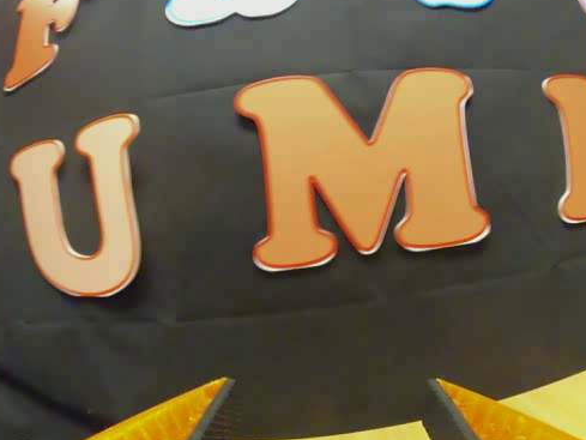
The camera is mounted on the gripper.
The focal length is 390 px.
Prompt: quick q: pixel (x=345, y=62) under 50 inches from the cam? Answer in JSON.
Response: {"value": true}

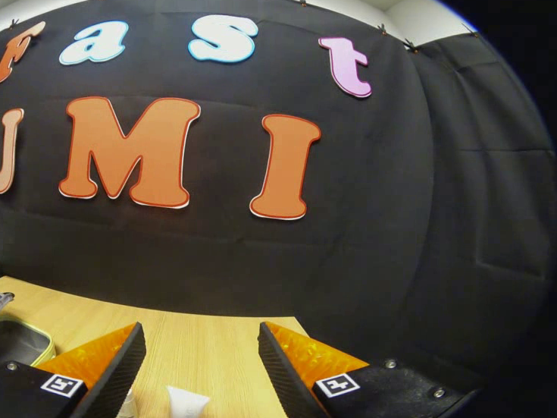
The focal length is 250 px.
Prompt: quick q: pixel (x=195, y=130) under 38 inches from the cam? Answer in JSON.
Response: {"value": true}

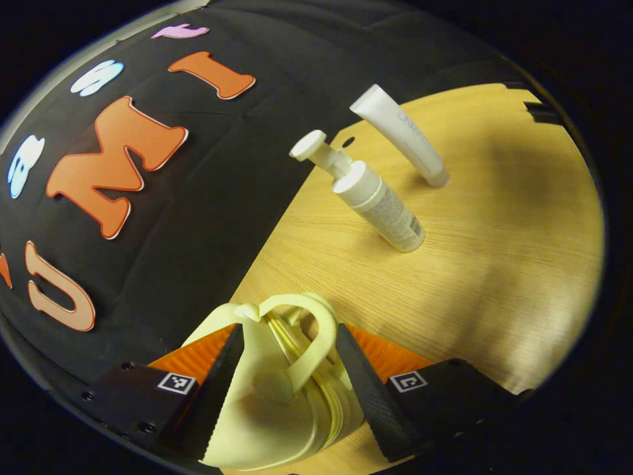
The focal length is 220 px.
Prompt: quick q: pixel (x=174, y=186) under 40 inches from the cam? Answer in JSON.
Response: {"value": true}

